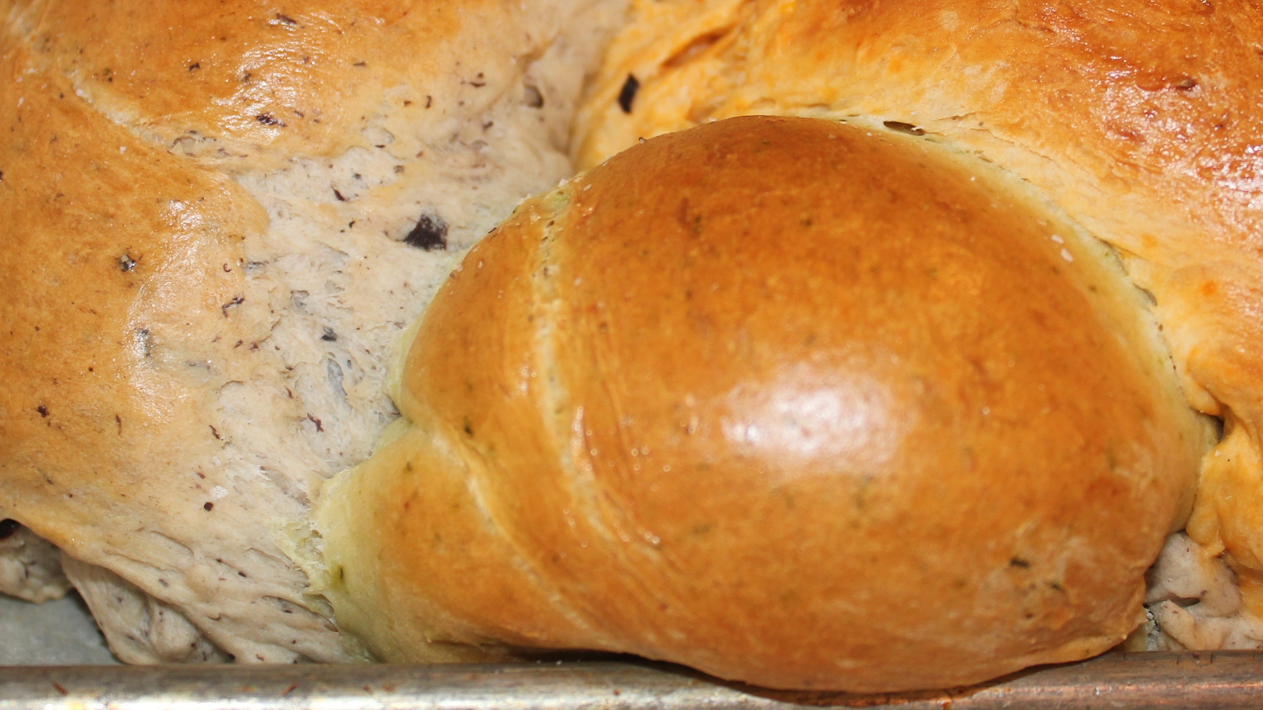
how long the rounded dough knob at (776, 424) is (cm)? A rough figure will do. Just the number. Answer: 10
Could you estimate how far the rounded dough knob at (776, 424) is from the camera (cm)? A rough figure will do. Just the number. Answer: 28
